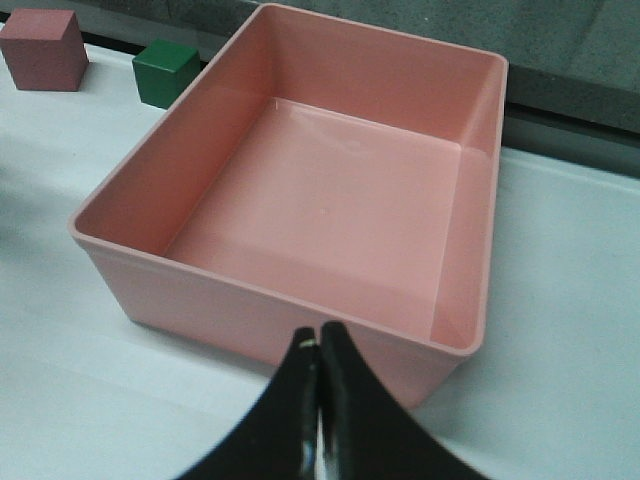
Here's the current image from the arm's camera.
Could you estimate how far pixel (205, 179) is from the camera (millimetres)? Measured from the camera, pixel (205, 179) is 434 mm away.
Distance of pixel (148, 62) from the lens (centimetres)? The distance from the camera to pixel (148, 62) is 48.6 cm.
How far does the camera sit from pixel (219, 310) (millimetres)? Looking through the camera, pixel (219, 310) is about 297 mm away.
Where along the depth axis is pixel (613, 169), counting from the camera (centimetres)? The estimated depth of pixel (613, 169) from the camera is 51.7 cm.
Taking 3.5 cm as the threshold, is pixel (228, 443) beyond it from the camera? Yes
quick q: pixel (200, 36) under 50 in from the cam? Yes
